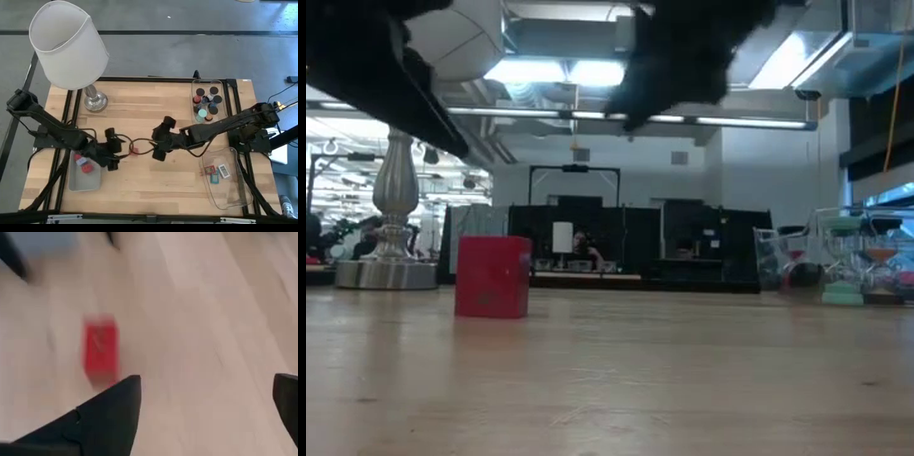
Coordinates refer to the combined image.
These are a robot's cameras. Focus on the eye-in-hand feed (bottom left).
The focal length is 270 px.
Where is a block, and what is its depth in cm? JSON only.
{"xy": [100, 348], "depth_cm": 21.4}
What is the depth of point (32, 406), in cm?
24.6
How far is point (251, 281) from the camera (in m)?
0.357
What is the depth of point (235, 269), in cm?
36.4
